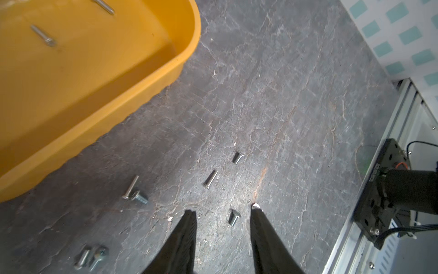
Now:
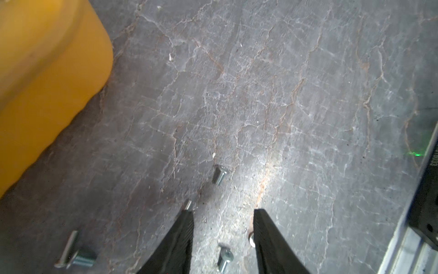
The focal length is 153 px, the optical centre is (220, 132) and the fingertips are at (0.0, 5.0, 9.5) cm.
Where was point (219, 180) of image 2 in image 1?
[237, 161]
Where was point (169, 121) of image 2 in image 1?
[208, 114]
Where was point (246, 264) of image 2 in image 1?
[247, 225]
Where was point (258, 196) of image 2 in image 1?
[260, 178]
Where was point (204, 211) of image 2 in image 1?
[224, 181]
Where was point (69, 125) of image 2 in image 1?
[146, 103]
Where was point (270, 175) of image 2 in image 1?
[269, 165]
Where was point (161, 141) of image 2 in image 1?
[202, 126]
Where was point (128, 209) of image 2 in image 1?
[174, 169]
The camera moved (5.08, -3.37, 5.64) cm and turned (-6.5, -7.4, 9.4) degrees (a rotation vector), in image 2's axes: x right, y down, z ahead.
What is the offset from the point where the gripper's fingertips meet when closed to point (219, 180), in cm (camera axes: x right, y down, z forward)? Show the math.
Match in image 1: (237, 161)
Lens distortion: small
Without the rotation = (237, 161) rotated by (6.5, 7.4, -9.4) degrees = (260, 139)
Parallax in x = 260 - 219 = 41 px
Pixels from centre = 260 - 220 = 40 px
Depth = (focal length · move right - pixels from centre · move ahead) / parallax = (153 · 5.08 - 40 · 5.64) / 41 = (777.24 - 225.6) / 41 = 551.64 / 41 = 13.5 cm
Right of the camera ≈ -0.1 cm
Down from the camera ≈ 3.9 cm
Offset = (right, down, depth) - fingertips = (-0.1, 3.9, 13.5) - (0.0, 5.0, 9.5) = (-0.1, -1.1, 4.0) cm
Between the fingers? no
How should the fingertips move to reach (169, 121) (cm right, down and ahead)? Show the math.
Match in image 1: (208, 114)
Lens distortion: small
Without the rotation = (208, 114) rotated by (6.5, 7.4, -9.4) degrees = (223, 97)
Parallax in x = 223 - 169 = 54 px
Pixels from centre = 223 - 220 = 3 px
Depth = (focal length · move right - pixels from centre · move ahead) / parallax = (153 · 5.08 - 3 · 5.64) / 54 = (777.24 - 16.92) / 54 = 760.32 / 54 = 14.1 cm
Right of the camera = (x - centre x) · depth / focal length = (169 - 220) · 14.1 / 153 = -4.7 cm
Down from the camera = (y - centre y) · depth / focal length = (121 - 132) · 14.1 / 153 = -1.0 cm
Offset = (right, down, depth) - fingertips = (-4.7, -1.0, 14.1) - (0.0, 5.0, 9.5) = (-4.7, -6.0, 4.6) cm
Between the fingers? no
